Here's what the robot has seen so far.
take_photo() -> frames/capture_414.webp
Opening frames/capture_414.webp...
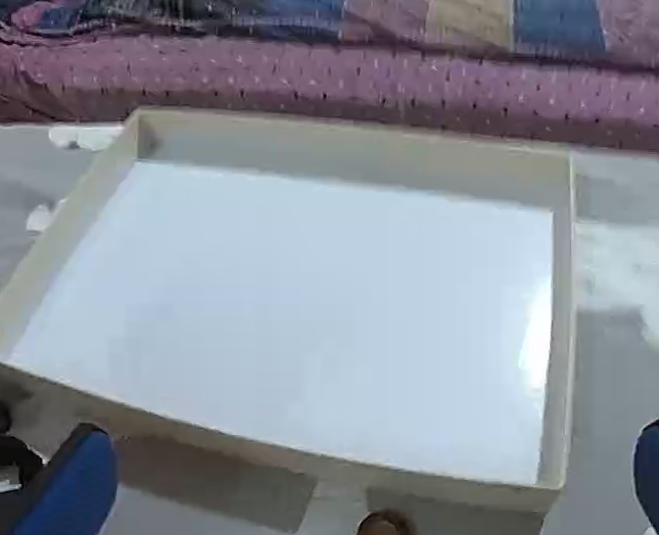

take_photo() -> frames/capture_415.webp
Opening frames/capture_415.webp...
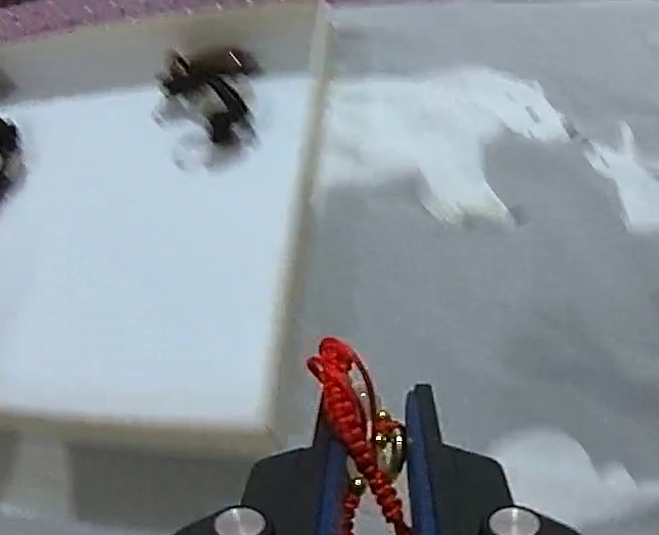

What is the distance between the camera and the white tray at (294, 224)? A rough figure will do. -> Roughly 242 mm.
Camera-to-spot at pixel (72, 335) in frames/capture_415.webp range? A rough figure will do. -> Roughly 261 mm.
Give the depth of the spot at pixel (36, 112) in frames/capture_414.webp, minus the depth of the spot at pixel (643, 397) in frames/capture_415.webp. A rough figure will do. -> 1052 mm.
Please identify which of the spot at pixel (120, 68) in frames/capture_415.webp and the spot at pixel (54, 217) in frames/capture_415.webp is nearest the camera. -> The spot at pixel (54, 217) in frames/capture_415.webp.
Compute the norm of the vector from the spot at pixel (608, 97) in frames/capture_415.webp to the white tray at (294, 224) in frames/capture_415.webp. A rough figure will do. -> Roughly 177 mm.
